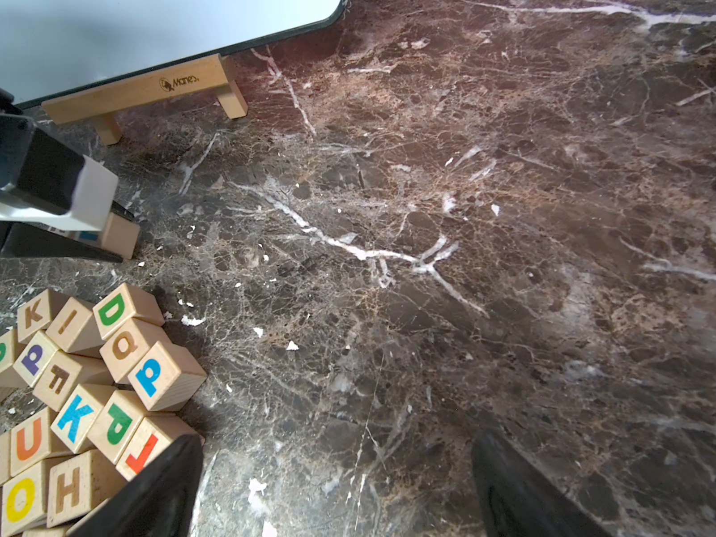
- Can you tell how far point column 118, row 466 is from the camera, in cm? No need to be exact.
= 16
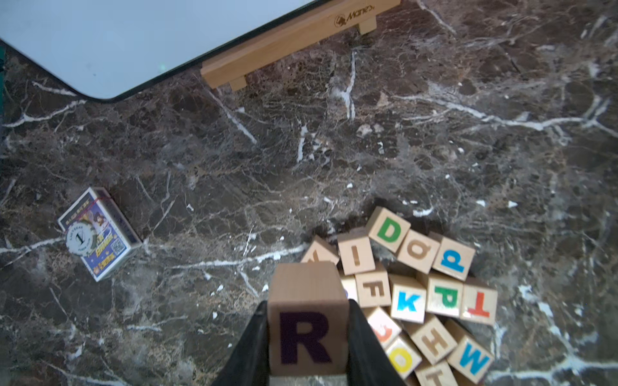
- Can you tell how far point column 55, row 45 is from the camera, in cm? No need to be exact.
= 17
